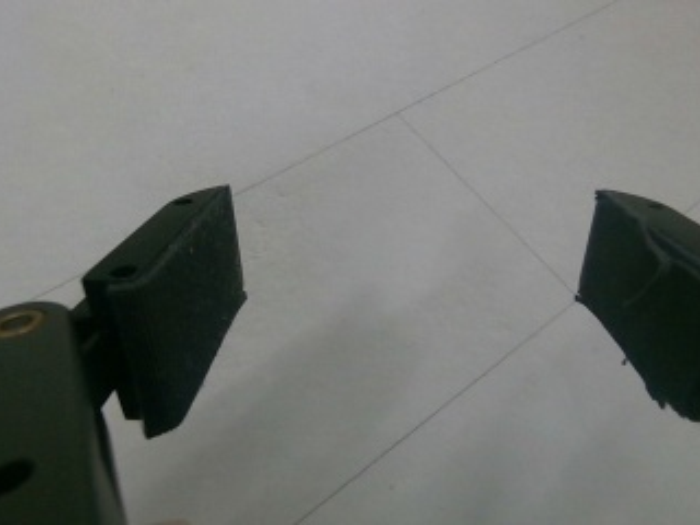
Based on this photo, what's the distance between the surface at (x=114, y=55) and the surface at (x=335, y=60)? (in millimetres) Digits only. 111
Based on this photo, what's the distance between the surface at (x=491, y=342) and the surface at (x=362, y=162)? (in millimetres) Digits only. 103
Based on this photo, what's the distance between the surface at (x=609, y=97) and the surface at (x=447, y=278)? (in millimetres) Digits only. 150
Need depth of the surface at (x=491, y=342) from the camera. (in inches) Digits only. 7.8
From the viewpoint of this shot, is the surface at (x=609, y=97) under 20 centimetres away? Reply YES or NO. NO
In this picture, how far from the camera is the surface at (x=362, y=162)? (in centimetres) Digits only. 22.9
